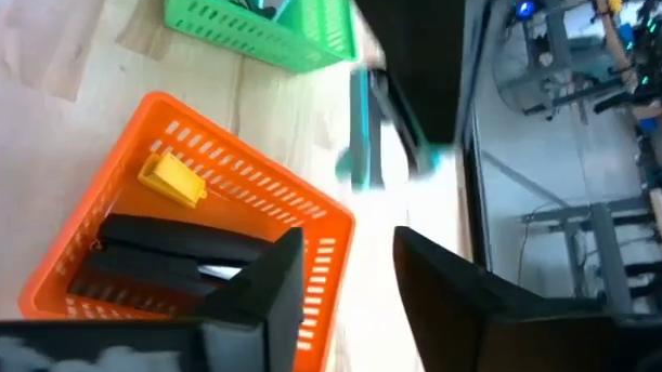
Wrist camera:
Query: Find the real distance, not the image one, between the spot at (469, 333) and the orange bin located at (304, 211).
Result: My estimate is 0.188 metres.
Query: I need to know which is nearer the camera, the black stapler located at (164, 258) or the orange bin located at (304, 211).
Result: Closer: the black stapler
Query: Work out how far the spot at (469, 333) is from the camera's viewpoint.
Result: The spot at (469, 333) sits about 0.066 metres away.
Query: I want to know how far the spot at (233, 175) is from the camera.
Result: It's about 0.223 metres away.
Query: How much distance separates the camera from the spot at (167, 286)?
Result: It's roughly 0.171 metres from the lens.
